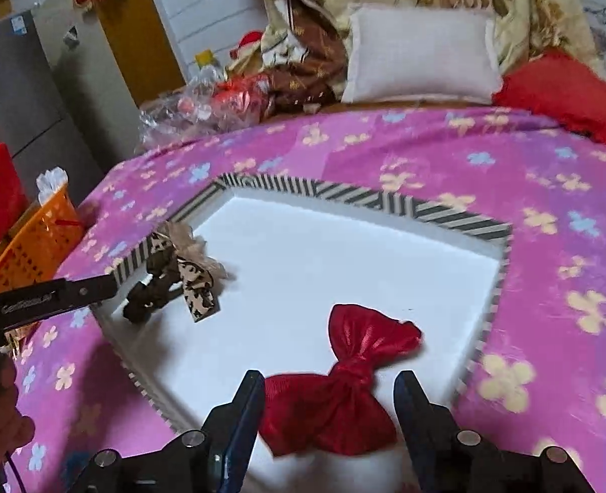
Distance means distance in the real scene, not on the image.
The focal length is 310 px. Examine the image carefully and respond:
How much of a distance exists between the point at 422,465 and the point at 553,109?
624 mm

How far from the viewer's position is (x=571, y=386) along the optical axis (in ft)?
0.390

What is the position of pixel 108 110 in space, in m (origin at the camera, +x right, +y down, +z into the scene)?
(-1.032, -0.775, 1.309)

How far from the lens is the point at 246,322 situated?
230 millimetres

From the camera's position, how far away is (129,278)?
0.306m

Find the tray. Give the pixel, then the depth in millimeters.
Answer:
(497, 284), 158 millimeters

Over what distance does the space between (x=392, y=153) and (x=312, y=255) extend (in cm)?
19.5

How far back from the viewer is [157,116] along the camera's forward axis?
0.790 m

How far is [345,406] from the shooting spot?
138 millimetres

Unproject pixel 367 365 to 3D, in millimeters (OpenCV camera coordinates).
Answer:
(35, 64, 156)

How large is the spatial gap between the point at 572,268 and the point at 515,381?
120 mm

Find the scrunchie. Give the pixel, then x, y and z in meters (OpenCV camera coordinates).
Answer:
[175, 275], at (-0.119, 0.024, 0.271)

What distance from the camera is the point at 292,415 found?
0.461 ft

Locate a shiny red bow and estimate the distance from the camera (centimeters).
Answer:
[346,386], 14.7 centimeters

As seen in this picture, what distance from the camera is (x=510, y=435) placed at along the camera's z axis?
11.5 cm

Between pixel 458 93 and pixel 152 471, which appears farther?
pixel 458 93

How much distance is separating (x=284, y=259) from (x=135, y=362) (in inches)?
6.38

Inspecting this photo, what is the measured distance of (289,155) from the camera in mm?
464

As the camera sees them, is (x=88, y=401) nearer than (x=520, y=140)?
Yes

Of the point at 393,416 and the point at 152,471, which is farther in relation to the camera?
the point at 393,416
